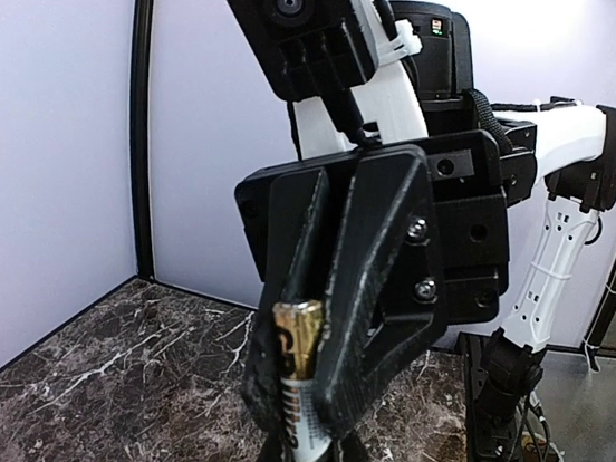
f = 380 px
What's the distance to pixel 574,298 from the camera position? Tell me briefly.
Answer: Maybe 61.4 cm.
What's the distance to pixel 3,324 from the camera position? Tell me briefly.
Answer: Maybe 48.9 cm.
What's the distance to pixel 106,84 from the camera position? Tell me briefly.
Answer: Maybe 65.8 cm.
